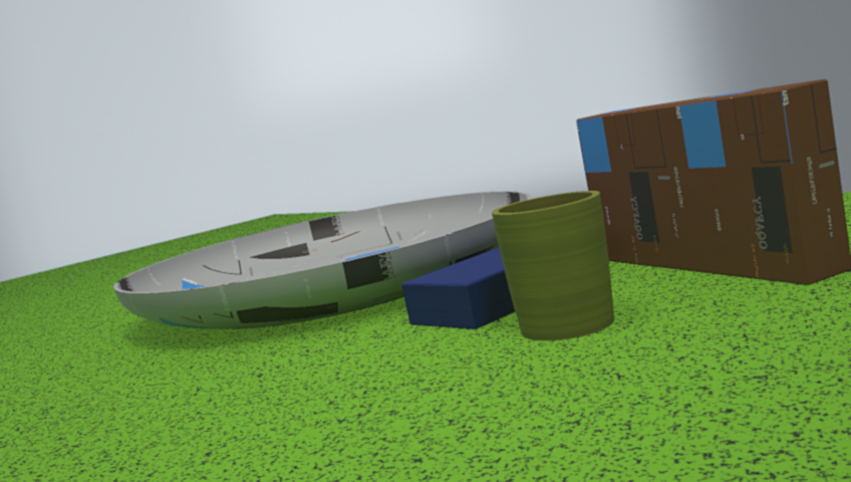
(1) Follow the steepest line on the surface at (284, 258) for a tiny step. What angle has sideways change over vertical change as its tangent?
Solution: 60 degrees
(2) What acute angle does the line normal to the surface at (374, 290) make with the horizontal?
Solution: 55 degrees
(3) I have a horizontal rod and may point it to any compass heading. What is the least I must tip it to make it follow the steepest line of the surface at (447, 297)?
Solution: 90 degrees
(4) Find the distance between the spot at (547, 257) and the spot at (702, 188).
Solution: 10 cm
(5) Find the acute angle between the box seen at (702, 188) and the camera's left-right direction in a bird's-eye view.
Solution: 66 degrees
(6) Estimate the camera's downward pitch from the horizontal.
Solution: 8 degrees
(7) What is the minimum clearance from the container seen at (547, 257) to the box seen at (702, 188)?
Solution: 6 cm
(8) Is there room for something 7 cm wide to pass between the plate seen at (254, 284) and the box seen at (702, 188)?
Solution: Nope
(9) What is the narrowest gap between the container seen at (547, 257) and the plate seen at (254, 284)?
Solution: 8 cm
